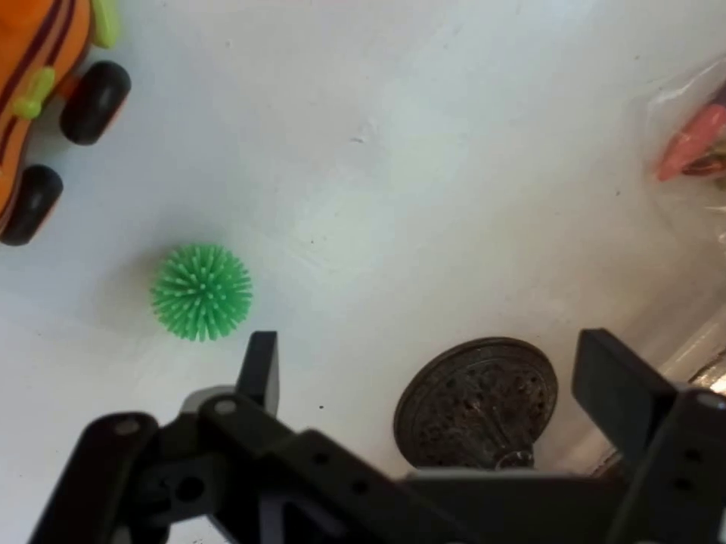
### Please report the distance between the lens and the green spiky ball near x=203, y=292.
It's about 19cm away.

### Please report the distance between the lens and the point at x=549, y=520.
It's about 9cm away.

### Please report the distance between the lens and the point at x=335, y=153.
It's about 22cm away.

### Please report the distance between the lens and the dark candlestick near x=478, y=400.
It's about 29cm away.

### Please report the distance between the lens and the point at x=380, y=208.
It's about 24cm away.

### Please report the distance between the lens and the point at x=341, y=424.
It's about 28cm away.

